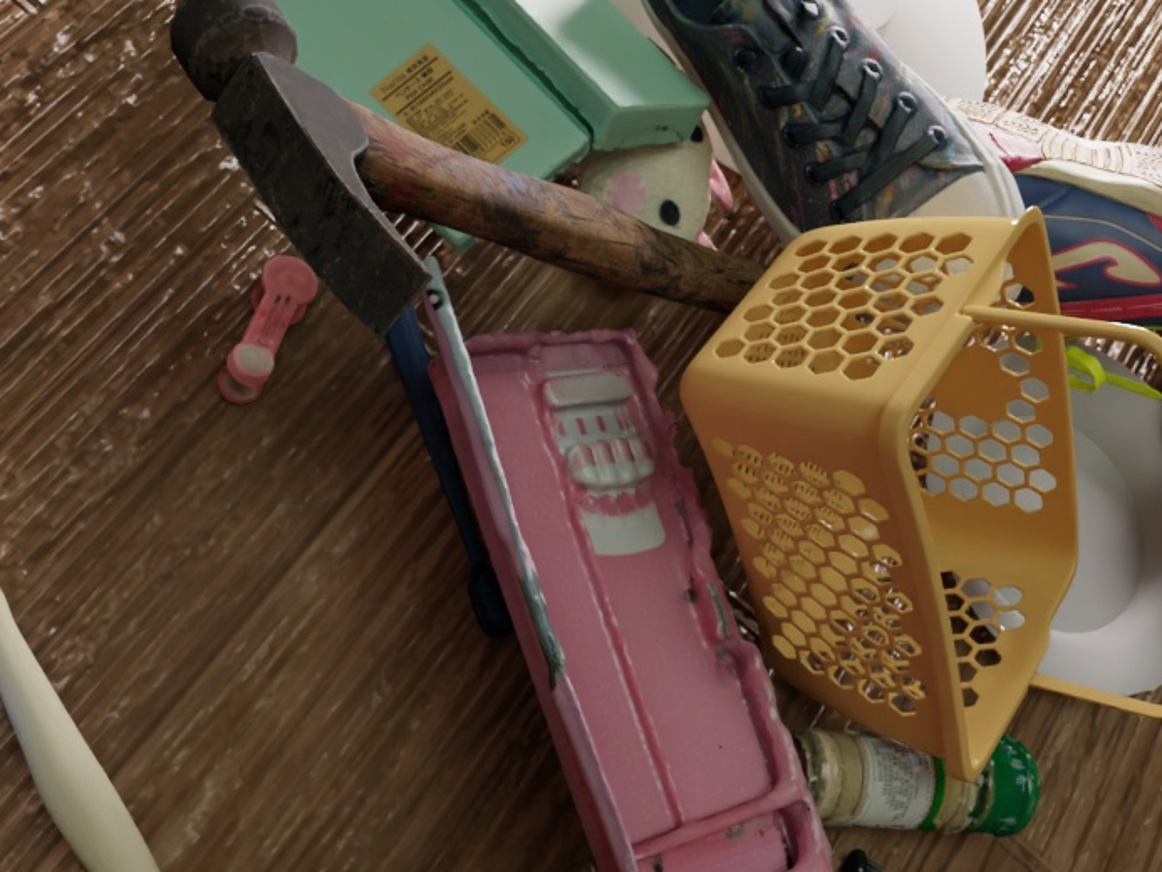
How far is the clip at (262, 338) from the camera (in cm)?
56.7
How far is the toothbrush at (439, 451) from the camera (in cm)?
58.6
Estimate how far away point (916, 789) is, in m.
0.599
